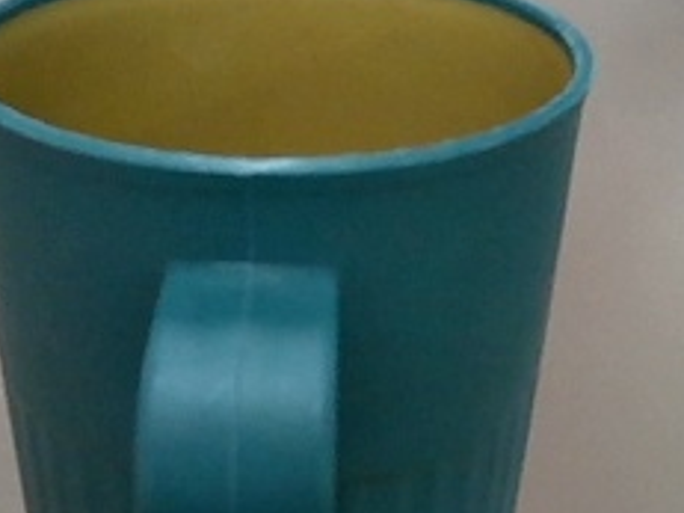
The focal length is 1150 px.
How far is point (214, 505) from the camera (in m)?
0.096
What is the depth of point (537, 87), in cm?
15.2
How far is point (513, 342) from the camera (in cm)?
13.2
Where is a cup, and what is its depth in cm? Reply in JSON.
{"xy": [267, 182], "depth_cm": 10.5}
